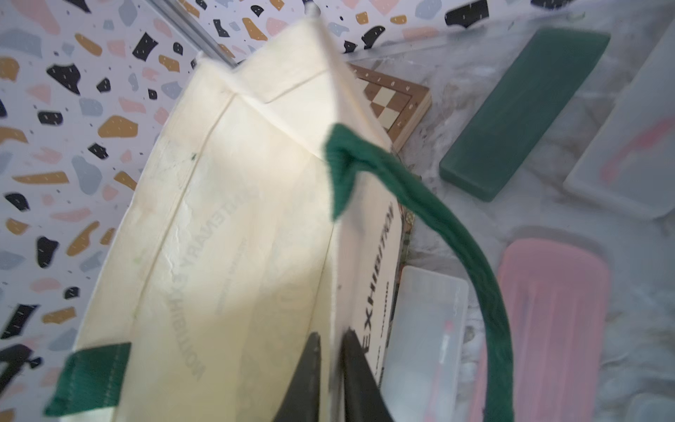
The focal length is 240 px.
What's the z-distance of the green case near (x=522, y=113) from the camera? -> 26.4 centimetres.
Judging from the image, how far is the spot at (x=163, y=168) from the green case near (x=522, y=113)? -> roughly 37.2 centimetres
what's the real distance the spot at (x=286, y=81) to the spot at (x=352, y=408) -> Close to 15.6 centimetres.
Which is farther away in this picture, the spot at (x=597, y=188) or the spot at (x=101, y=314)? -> The spot at (x=597, y=188) is deeper.
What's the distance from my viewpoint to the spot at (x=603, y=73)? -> Its depth is about 25.9 centimetres.
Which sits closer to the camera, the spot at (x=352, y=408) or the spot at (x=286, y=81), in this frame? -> The spot at (x=352, y=408) is closest.
